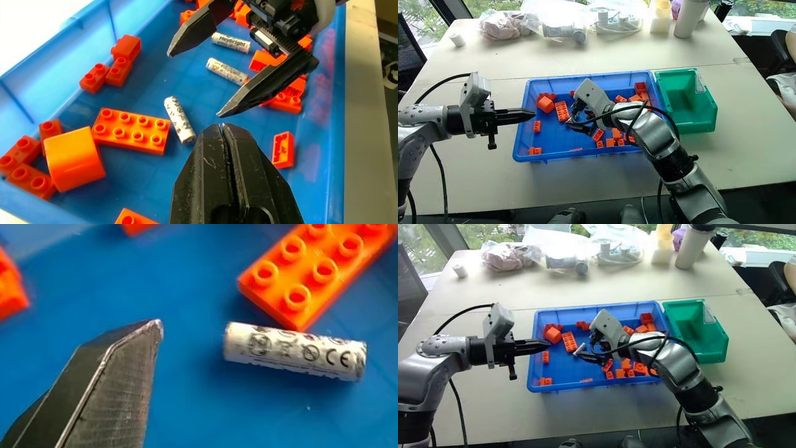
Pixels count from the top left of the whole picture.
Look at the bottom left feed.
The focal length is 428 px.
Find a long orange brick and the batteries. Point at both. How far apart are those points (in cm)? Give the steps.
Long orange brick: at (317, 260), depth ≈ 17.7 cm
Batteries: at (295, 352), depth ≈ 15.2 cm
Gap in the image plane ≈ 3.7 cm
Depth gap = 17.7 − 15.2 = 2.5 cm
Distance = √(gap in the image plane² + depth gap²) = √(3.7² + 2.5²) = 4.5 cm
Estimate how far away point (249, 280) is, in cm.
17.3
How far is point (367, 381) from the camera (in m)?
0.159
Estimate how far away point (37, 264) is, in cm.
19.3
